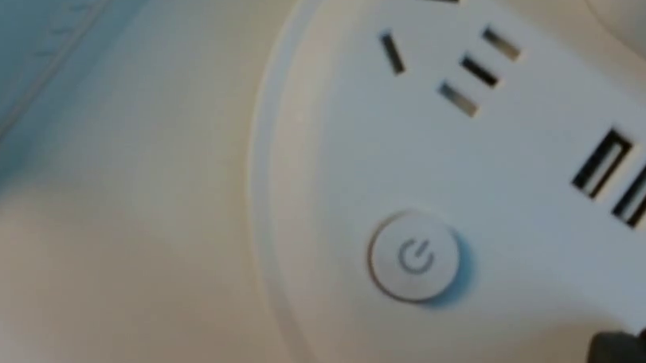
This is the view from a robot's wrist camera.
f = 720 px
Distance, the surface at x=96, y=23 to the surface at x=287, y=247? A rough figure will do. They're about 0.07 metres apart.
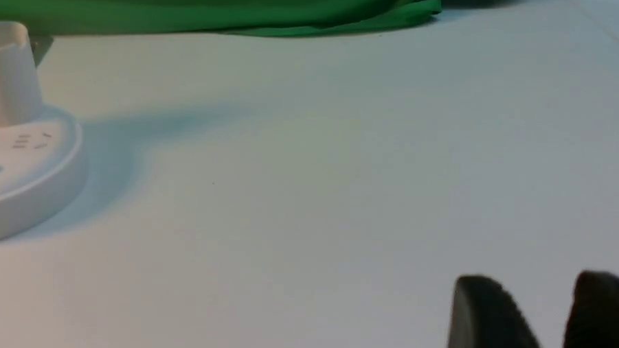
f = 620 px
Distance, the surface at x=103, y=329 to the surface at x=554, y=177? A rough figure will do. They're about 0.30 metres apart.
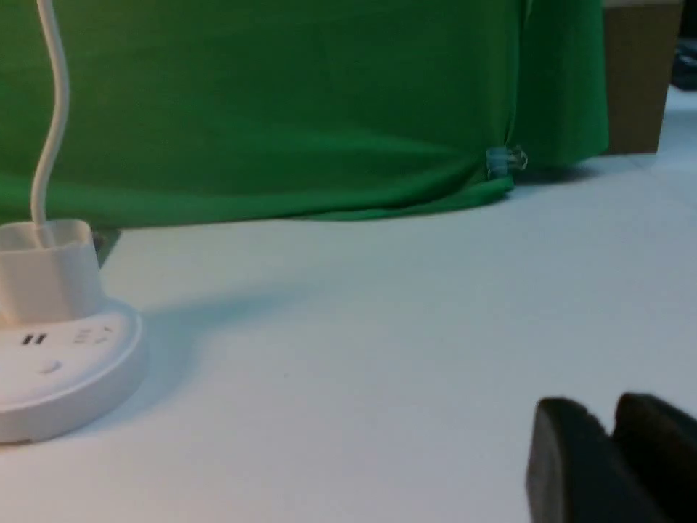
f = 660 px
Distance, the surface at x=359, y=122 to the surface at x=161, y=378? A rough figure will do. They're about 0.34 metres apart.
